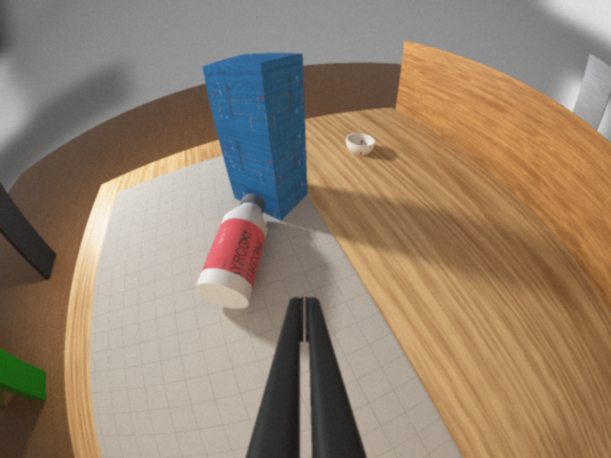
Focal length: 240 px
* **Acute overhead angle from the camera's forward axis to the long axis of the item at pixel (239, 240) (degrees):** 8
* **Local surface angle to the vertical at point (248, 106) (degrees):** 0
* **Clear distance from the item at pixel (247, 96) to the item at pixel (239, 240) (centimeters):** 0.4
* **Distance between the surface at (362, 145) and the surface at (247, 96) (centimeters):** 24.6
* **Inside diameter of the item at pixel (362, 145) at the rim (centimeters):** 4.7
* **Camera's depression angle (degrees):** 48
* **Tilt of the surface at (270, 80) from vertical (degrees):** 0
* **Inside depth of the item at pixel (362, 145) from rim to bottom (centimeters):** 2.0
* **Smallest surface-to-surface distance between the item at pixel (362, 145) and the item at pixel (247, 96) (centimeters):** 13.5
